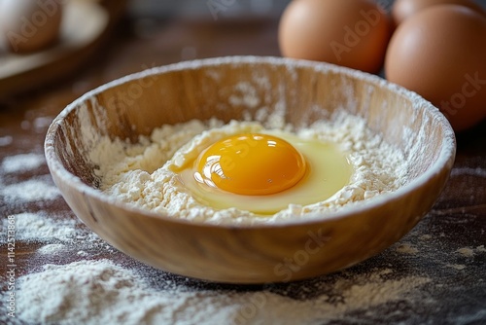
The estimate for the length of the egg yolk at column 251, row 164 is 4.4 cm.
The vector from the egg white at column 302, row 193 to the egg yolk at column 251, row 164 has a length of 2.3 cm.
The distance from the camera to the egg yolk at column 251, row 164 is 37.5 cm.
